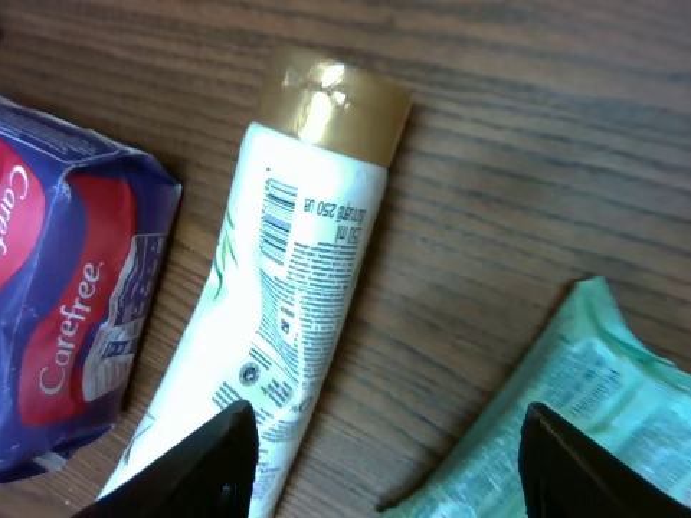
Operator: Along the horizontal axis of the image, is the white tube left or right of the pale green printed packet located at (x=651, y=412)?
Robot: left
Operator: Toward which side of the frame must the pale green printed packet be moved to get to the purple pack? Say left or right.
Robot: left
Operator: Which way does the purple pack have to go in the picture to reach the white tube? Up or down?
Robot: down
